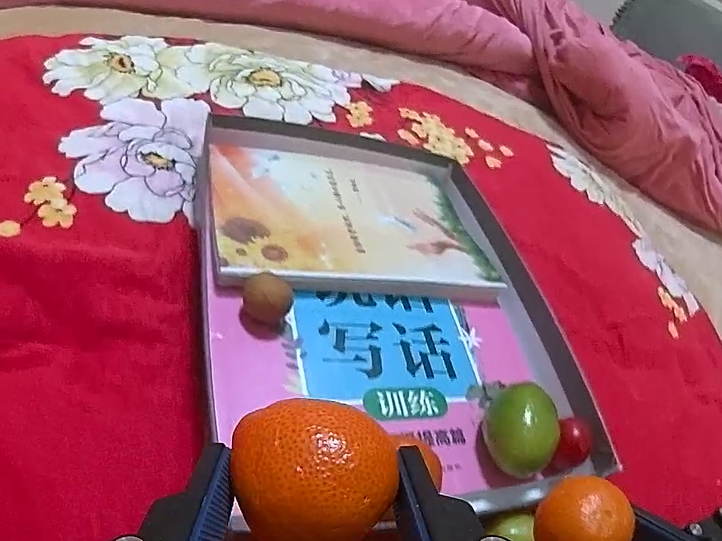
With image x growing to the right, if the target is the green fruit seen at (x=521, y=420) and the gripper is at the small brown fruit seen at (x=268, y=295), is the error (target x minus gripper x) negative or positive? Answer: positive
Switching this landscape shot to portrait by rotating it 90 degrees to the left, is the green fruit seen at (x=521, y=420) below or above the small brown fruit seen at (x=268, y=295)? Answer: above
